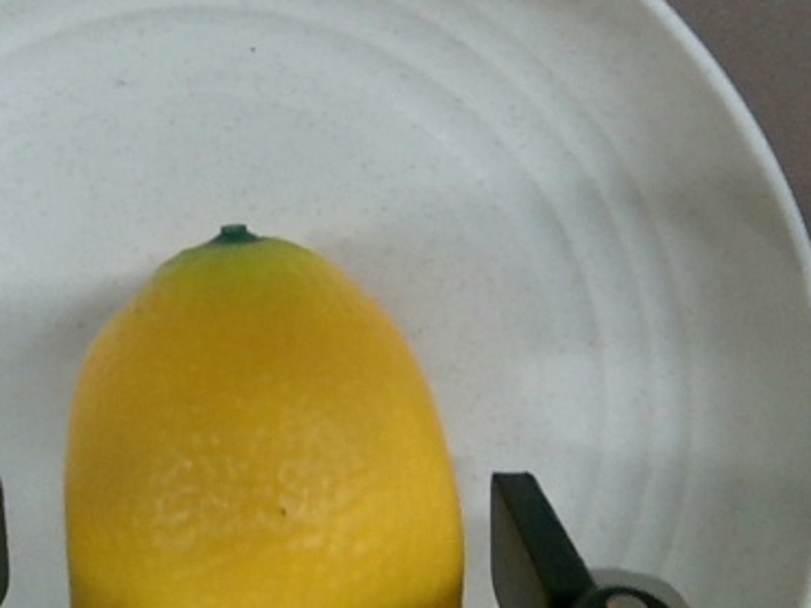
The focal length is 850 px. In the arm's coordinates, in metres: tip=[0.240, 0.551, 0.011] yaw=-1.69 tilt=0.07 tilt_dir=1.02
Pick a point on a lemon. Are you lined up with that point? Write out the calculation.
Lemon: pixel (267, 530)
Where the gripper would land: (248, 491)
Error right in the picture ≈ 0.009 m
Error up in the picture ≈ 0.019 m, ignoring height (the point only appears below the landing spot because of the viewpoint)
Picture right, in the arm's axes = (cos(yaw), sin(yaw)) = (cos(-1.69), sin(-1.69)) = (-0.119, -0.993)
Picture up, in the arm's axes = (-sin(yaw), cos(yaw)) = (0.993, -0.119)
Move = error right · picture right + error up · picture up = 0.009 · (-0.119, -0.993) + 0.019 · (0.993, -0.119) = (0.018, -0.011) m
Goal = tip + move = (0.240, 0.551) + (0.018, -0.011) = (0.258, 0.540) m
Distance to move = √(0.018² + (-0.011)²) = 0.021 m
Lined up (within 0.02 m)? 0.021 ≥ 0.02, so no
